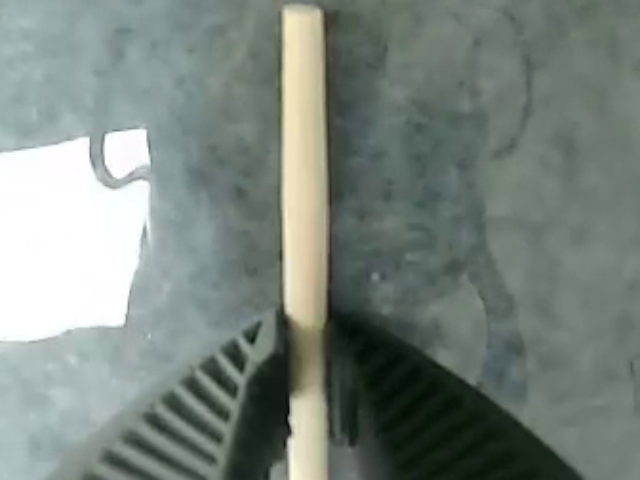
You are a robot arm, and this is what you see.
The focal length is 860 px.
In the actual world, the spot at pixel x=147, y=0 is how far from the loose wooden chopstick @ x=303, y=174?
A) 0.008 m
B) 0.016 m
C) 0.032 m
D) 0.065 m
C
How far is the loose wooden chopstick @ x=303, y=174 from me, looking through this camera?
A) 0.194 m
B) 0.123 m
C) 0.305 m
B
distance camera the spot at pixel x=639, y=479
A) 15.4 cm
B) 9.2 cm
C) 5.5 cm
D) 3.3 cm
A
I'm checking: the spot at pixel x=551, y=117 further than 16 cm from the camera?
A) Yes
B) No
B
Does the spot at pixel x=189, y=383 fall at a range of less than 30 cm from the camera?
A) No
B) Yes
B
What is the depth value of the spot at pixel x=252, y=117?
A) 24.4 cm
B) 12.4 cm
B
